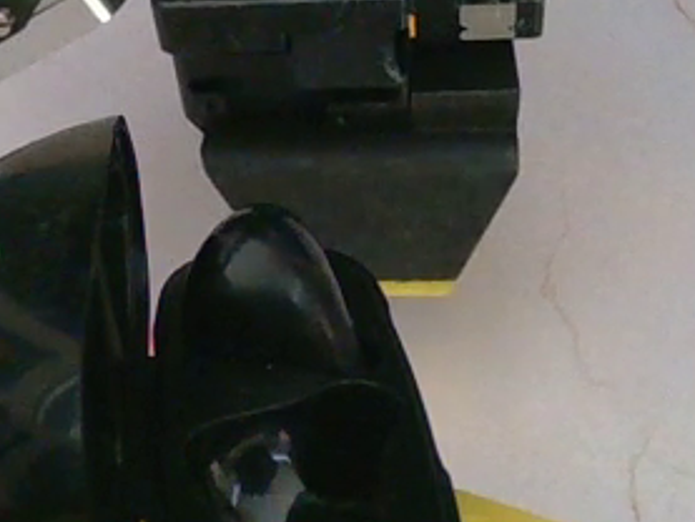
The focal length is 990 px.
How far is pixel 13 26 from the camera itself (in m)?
0.193

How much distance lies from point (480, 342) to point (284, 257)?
0.175 meters

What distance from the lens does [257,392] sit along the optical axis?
0.249 feet

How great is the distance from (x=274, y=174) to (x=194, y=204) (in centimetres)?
10.7

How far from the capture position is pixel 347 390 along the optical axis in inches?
3.03

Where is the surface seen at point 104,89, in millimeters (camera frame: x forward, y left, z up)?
(323, 82, 58)

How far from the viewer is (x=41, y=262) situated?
0.212ft

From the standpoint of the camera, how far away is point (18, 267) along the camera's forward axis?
0.211 ft

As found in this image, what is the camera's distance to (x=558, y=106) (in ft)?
0.972

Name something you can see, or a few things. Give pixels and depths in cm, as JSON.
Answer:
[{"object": "domed lid", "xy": [3, 367], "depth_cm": 6.0}, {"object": "case", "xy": [297, 518], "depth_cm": 7.1}]

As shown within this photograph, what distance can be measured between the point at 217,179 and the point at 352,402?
11.6 cm

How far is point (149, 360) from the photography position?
8.2cm

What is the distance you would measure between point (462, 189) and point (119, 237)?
11.6 centimetres

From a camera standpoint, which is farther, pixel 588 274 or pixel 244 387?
pixel 588 274

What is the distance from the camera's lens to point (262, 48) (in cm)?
16.1

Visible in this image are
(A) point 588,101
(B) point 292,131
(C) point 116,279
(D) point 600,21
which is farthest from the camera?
(D) point 600,21

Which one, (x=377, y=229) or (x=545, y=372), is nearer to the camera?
(x=377, y=229)

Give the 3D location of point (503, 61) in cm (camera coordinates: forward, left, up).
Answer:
(18.2, -2.9, 3.7)
